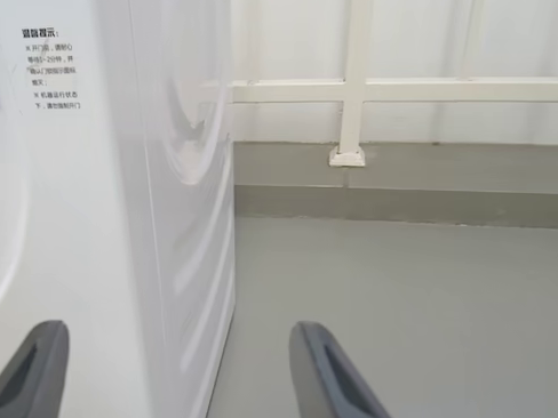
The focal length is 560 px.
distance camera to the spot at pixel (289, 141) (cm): 129
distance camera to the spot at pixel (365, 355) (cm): 81
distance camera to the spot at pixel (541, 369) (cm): 80
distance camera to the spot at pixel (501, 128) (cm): 130
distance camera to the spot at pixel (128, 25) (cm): 33
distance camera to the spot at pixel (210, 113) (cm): 58
